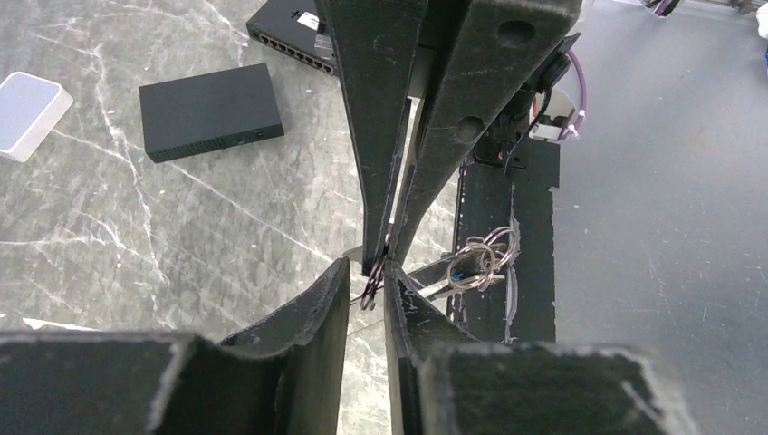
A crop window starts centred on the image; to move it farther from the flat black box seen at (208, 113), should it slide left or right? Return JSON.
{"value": "right"}

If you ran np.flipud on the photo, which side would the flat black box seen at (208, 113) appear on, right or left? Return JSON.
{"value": "left"}

